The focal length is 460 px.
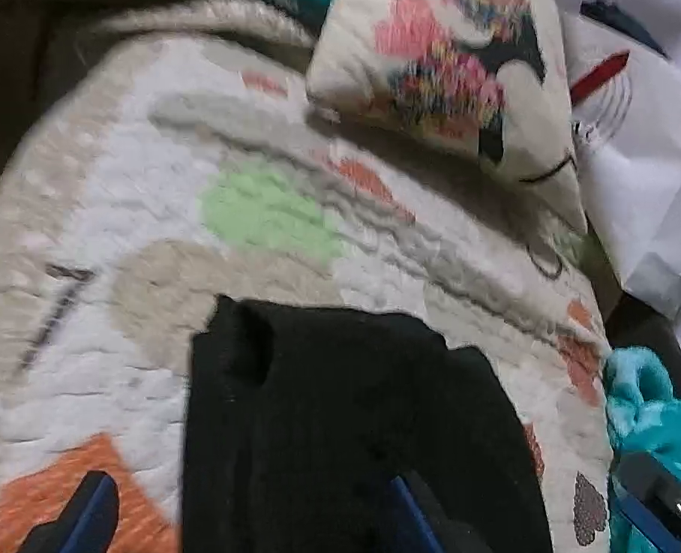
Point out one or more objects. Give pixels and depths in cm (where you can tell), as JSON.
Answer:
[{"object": "heart-patterned quilt", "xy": [121, 270], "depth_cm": 19.9}, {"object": "black pants", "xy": [331, 510]}]

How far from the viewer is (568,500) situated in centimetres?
33.9

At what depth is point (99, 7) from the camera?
0.363 meters

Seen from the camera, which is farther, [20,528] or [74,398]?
[74,398]

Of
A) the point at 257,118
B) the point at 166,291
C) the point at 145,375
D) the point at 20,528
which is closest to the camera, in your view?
the point at 20,528

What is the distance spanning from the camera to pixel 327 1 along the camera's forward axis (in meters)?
0.441

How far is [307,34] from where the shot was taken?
1.510 feet

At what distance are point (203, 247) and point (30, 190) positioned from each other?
109mm

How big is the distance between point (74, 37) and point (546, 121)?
49.4 cm

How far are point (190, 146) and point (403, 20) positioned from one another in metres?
0.236

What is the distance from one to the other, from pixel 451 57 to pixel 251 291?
0.997 ft

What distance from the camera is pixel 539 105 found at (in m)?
0.440

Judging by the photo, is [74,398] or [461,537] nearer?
[461,537]

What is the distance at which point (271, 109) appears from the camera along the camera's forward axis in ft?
1.191

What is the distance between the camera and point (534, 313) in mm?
409

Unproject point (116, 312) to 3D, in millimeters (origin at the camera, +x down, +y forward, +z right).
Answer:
(14, 185, -97)

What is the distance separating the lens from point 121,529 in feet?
0.434

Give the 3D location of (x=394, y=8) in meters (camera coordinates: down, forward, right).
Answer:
(-0.248, 0.374, 0.060)
